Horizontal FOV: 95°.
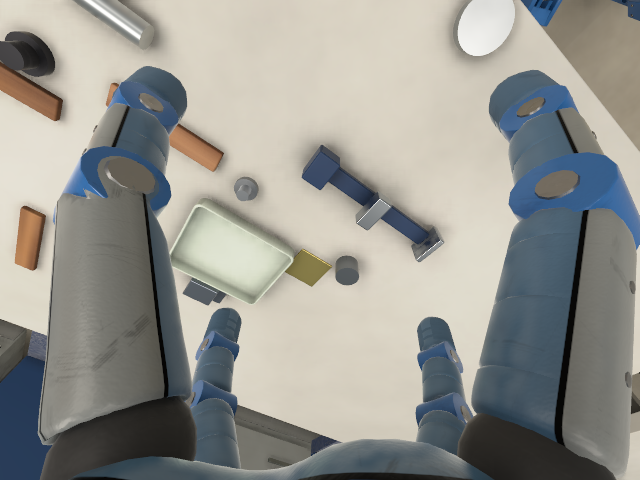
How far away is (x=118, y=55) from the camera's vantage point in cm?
27.7

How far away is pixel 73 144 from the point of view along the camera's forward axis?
0.330m

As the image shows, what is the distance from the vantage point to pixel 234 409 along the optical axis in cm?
12.4

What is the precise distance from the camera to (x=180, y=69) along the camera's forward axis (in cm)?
28.1

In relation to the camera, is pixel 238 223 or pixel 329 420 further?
pixel 329 420

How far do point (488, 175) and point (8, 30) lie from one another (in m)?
0.496

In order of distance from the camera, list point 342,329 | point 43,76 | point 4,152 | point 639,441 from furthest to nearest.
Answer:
1. point 639,441
2. point 342,329
3. point 4,152
4. point 43,76

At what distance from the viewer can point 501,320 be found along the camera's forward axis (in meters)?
0.050

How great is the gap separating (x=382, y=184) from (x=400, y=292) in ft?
0.599

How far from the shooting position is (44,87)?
0.296 meters

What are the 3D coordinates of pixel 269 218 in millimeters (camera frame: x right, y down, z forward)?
(-65, -28, 375)

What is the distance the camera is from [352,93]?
28.6 centimetres

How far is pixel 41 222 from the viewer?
1.271 feet

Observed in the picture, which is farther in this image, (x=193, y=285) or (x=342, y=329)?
(x=342, y=329)

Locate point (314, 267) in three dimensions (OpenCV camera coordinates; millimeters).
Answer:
(-8, 39, 416)

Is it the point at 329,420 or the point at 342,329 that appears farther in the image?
the point at 329,420

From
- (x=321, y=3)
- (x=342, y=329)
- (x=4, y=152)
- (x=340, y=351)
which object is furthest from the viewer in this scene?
(x=340, y=351)

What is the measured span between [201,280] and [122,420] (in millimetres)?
404

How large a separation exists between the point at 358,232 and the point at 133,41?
29.7 cm

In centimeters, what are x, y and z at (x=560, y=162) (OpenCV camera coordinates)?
(5.0, -1.6, 6.0)

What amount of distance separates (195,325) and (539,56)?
579 millimetres

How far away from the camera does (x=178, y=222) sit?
386mm

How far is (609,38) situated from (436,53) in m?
0.989
